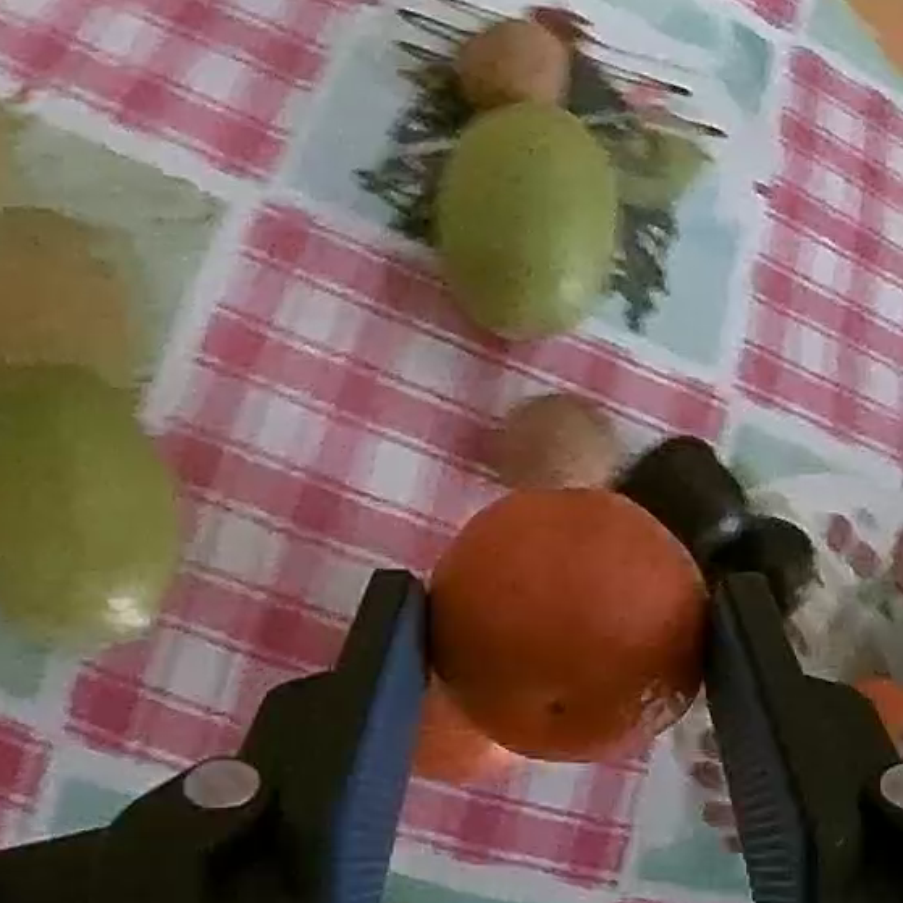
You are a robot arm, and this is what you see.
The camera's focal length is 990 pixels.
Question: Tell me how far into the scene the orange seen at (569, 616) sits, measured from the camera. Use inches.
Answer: Approximately 4.3 in

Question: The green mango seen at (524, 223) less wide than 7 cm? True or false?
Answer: True

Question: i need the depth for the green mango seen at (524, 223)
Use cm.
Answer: Approximately 19.9 cm

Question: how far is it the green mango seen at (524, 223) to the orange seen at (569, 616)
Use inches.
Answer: Approximately 4.1 in

